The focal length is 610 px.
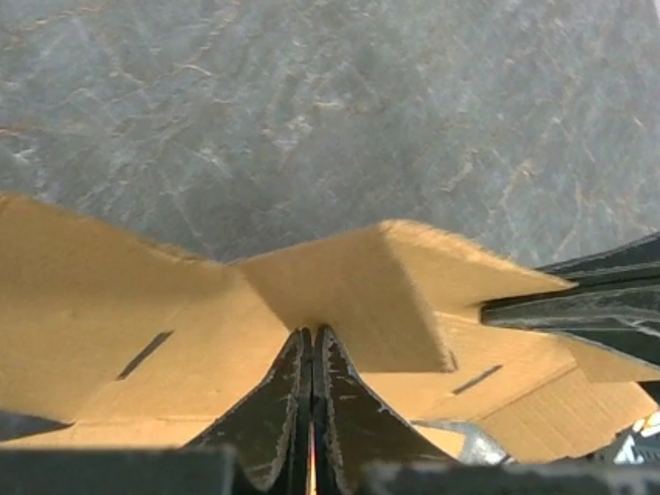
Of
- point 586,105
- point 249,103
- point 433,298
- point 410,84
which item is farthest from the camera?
point 586,105

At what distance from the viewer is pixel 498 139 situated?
1.376ft

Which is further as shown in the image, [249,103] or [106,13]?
[249,103]

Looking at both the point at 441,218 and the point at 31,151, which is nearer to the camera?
the point at 31,151

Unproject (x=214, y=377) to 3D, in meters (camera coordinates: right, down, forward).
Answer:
(-0.042, 0.047, 0.219)

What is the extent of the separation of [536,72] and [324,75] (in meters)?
0.210

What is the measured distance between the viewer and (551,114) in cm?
46.6

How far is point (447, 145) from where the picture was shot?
1.258 ft

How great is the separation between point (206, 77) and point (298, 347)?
0.182m

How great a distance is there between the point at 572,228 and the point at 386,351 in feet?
1.227

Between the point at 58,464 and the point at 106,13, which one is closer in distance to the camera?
the point at 58,464

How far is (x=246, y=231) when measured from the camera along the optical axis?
28.4 centimetres

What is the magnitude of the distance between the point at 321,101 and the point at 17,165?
154 mm

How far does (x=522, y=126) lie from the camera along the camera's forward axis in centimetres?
43.9

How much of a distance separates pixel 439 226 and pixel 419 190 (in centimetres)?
2.6

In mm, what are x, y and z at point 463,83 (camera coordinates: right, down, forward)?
(86, -106, 398)

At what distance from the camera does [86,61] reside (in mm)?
243

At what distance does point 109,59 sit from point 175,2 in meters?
0.043

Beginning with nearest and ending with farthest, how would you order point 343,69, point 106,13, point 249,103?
point 106,13
point 249,103
point 343,69

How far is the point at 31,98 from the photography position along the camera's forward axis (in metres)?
0.228

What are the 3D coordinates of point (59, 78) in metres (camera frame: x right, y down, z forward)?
(-0.105, -0.065, 0.235)

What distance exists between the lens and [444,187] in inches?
14.88

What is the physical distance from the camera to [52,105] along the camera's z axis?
9.16 inches
